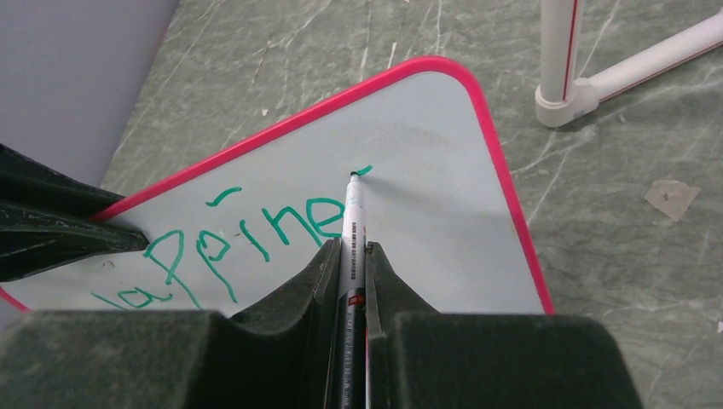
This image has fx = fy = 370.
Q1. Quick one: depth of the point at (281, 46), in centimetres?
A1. Maybe 56.3 centimetres.

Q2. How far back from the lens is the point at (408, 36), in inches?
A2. Looks like 18.5 inches.

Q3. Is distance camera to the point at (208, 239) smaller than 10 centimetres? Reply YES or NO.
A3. NO.

